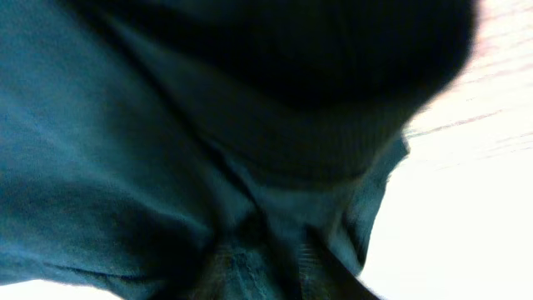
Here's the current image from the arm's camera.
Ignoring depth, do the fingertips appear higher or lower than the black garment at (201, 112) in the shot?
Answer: Lower
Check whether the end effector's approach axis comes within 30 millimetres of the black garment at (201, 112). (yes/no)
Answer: No
